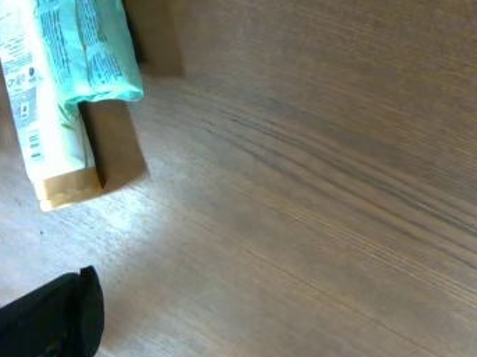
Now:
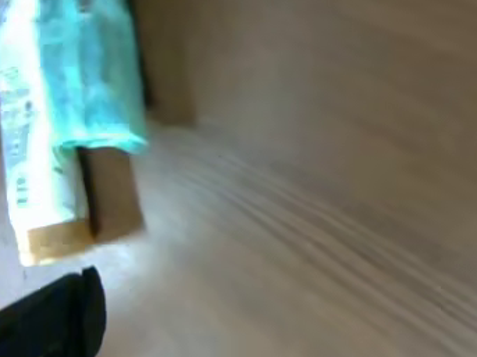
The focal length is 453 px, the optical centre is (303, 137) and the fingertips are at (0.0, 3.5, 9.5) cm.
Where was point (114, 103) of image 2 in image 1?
[111, 59]
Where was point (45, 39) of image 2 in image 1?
[41, 9]
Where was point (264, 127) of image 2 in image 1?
[246, 69]
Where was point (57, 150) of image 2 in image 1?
[63, 108]
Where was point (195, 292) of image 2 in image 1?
[198, 222]
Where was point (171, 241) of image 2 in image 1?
[173, 179]
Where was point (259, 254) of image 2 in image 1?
[252, 181]
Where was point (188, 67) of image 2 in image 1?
[173, 23]
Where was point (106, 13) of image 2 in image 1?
out of view
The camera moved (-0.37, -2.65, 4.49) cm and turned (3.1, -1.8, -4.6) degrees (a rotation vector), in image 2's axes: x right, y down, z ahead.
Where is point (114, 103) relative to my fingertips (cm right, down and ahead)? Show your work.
In image 1: (111, 59)
Lens distortion: small
Without the rotation = (111, 59) rotated by (-3.1, 1.8, 4.6) degrees = (135, 71)
Parallax in y = 71 - 103 = -32 px
Pixels from centre = 71 - 137 = -66 px
Depth = (focal length · move down - pixels from centre · move ahead) / parallax = (453 · (-2.65) - (-66) · 4.49) / (-32) = (-1200.45 - (-296.34)) / (-32) = -904.11 / (-32) = 28.3 cm
Right of the camera = (x - centre x) · depth / focal length = (114 - 303) · 28.3 / 453 = -11.8 cm
Down from the camera = (y - centre y) · depth / focal length = (103 - 137) · 28.3 / 453 = -2.1 cm
Offset = (right, down, depth) - fingertips = (-11.8, -2.1, 28.3) - (0.0, 3.5, 9.5) = (-11.8, -5.6, 18.8) cm
Between the fingers? no
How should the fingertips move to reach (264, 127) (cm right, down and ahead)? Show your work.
In image 1: (246, 69)
Lens distortion: small
Without the rotation = (246, 69) rotated by (-3.1, 1.8, 4.6) degrees = (265, 90)
Parallax in y = 90 - 127 = -37 px
Pixels from centre = 90 - 137 = -47 px
Depth = (focal length · move down - pixels from centre · move ahead) / parallax = (453 · (-2.65) - (-47) · 4.49) / (-37) = (-1200.45 - (-211.03)) / (-37) = -989.42 / (-37) = 26.7 cm
Right of the camera = (x - centre x) · depth / focal length = (264 - 303) · 26.7 / 453 = -2.3 cm
Down from the camera = (y - centre y) · depth / focal length = (127 - 137) · 26.7 / 453 = -0.6 cm
Offset = (right, down, depth) - fingertips = (-2.3, -0.6, 26.7) - (0.0, 3.5, 9.5) = (-2.3, -4.1, 17.2) cm
Between the fingers? no
